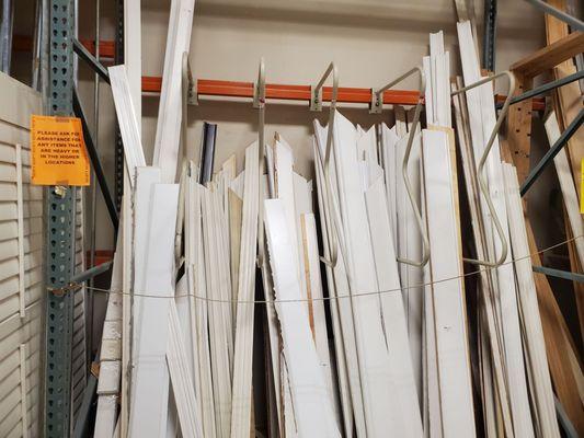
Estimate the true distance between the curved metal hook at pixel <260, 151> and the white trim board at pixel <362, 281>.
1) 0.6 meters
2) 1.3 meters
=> 1)
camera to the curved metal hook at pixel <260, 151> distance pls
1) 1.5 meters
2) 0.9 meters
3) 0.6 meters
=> 1)
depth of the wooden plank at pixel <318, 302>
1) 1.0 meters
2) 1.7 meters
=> 2)
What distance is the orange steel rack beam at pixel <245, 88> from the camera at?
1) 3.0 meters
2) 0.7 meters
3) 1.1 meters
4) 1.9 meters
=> 4)
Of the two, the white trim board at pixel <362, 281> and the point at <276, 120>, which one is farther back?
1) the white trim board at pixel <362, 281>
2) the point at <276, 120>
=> 2)
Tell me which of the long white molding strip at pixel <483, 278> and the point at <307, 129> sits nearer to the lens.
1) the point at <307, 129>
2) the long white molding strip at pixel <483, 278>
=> 2)
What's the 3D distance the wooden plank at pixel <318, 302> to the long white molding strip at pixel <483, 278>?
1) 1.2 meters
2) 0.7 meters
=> 2)
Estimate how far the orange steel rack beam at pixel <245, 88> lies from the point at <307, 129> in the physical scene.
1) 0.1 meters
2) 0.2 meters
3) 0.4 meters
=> 3)
